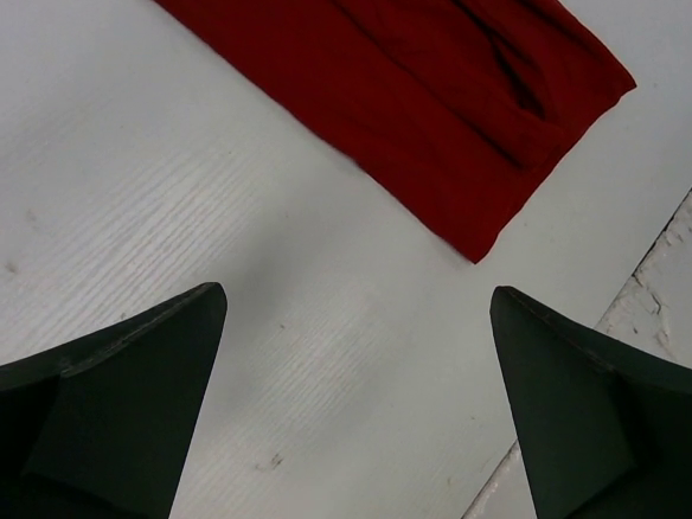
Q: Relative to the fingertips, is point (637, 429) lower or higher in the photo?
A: lower
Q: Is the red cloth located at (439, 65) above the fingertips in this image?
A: yes
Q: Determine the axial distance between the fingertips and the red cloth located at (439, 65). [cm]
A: 22
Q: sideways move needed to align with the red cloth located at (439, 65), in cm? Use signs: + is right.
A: +5
